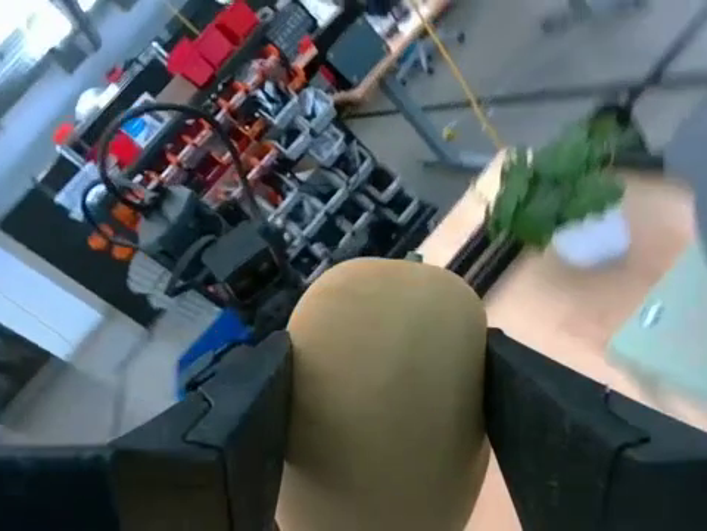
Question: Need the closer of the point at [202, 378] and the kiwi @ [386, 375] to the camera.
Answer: The kiwi @ [386, 375]

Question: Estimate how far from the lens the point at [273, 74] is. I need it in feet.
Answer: Approximately 6.6 feet

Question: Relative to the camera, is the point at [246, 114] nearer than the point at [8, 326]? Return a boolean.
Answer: True

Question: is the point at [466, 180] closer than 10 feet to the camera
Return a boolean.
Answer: True

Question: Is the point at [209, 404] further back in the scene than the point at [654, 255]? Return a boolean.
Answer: False

